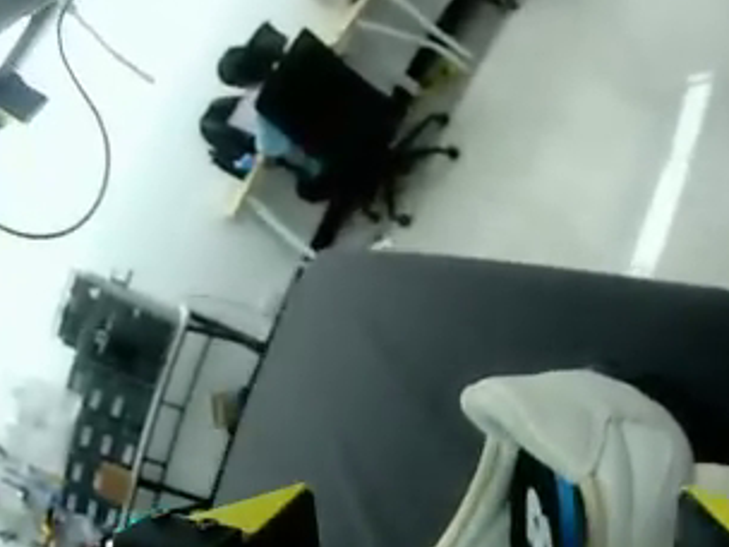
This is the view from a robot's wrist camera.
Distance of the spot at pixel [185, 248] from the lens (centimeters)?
I'd say 293.2 cm.
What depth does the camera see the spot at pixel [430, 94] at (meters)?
Roughly 3.043 m.
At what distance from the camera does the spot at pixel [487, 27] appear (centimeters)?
Looks like 284.0 cm.
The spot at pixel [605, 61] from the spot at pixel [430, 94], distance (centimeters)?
Somewhere around 150.9 cm.
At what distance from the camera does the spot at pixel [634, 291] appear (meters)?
Its depth is about 0.253 m.
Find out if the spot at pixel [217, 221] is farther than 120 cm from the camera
yes
